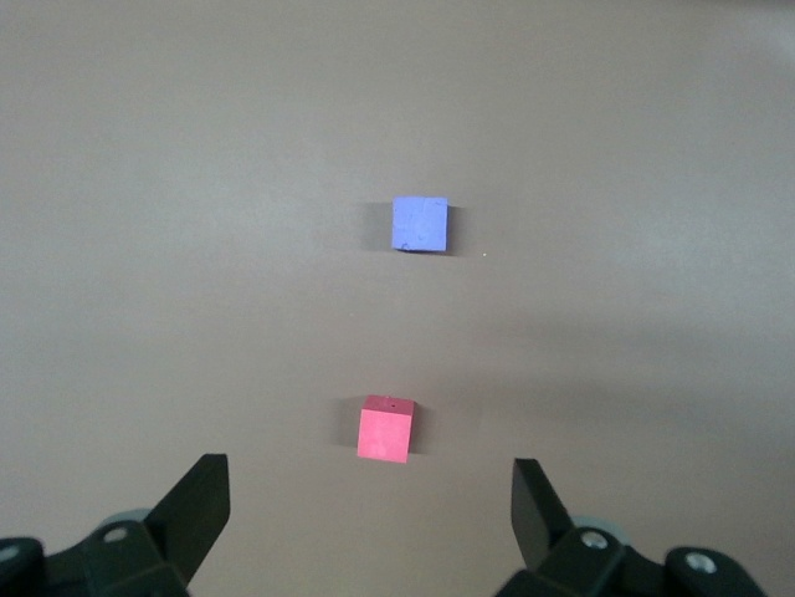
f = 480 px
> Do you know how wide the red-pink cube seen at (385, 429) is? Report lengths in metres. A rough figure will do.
0.06
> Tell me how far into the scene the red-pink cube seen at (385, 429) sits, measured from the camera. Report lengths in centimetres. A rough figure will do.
57
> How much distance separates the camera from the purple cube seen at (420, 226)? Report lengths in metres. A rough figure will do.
0.55
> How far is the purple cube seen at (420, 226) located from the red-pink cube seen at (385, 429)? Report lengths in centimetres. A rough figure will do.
24
